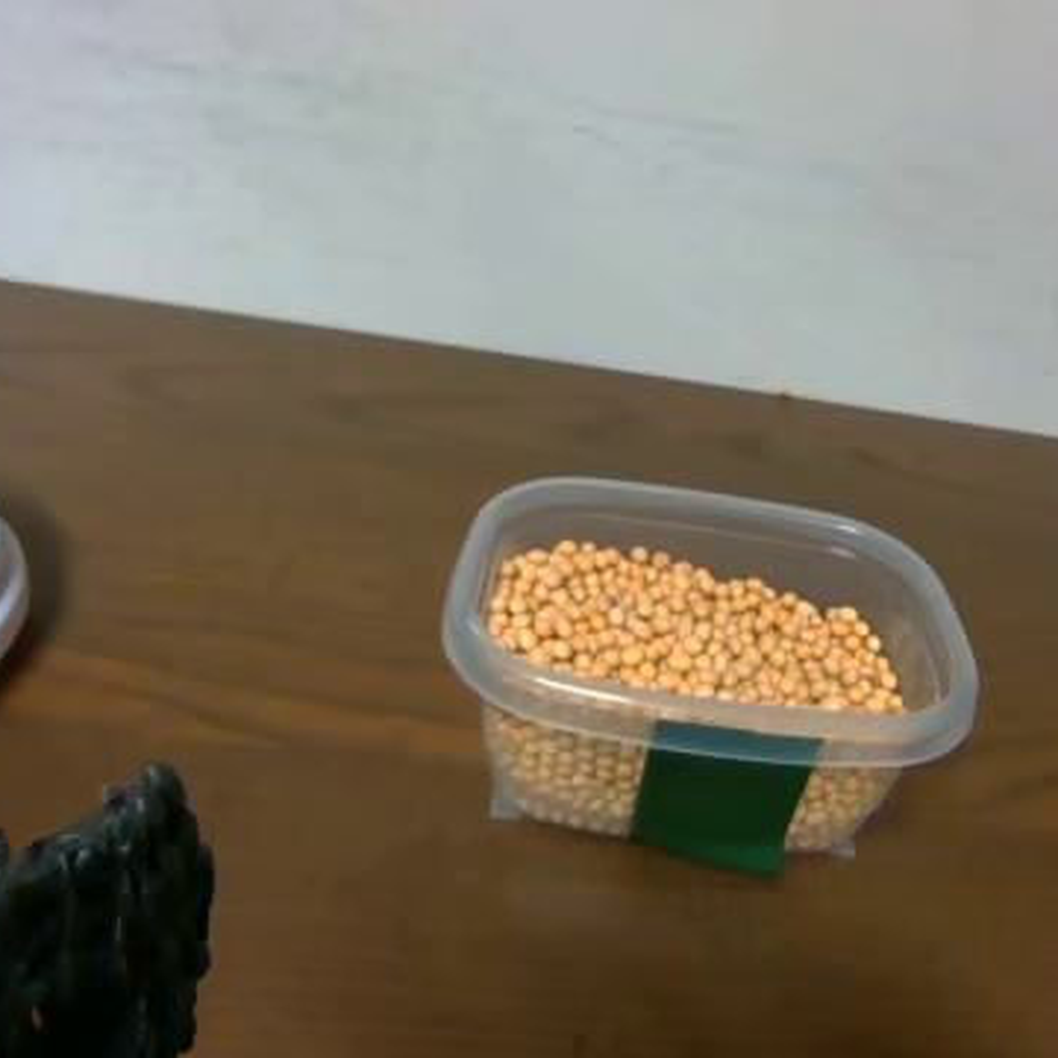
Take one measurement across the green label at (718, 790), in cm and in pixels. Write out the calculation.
True size ≈ 4.4 cm
Edge pixels: (646, 774), (795, 808)
Size in the image = √((795 - 646)² + (808 - 774)²) = 153 px
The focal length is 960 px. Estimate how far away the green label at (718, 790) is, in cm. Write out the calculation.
Distance from the camera = focal length × true size / size in the image = 960 × 4.4 / 153 = 27.6 cm
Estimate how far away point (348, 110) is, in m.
0.531
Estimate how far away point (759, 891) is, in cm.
28.9
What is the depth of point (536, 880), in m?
0.281
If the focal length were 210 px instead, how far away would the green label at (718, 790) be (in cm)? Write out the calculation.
Distance from the camera = focal length × true size / size in the image = 210 × 4.4 / 153 = 6.0 cm
